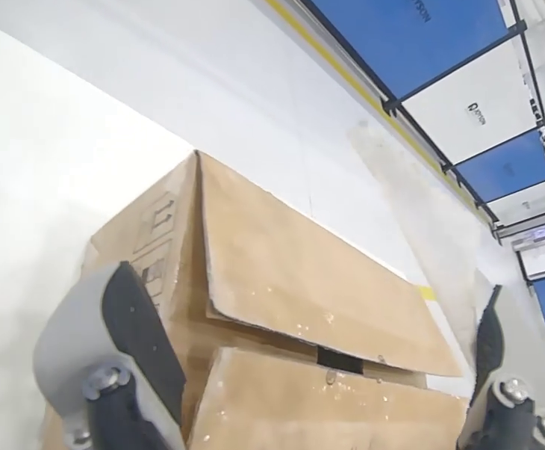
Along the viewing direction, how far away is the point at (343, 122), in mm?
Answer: 2298
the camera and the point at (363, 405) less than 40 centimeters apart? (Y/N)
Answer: Y.
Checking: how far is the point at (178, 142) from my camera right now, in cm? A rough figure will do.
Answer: 45
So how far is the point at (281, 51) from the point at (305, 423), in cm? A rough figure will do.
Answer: 210
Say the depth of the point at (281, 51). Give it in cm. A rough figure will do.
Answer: 201
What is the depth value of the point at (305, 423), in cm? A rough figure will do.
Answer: 18
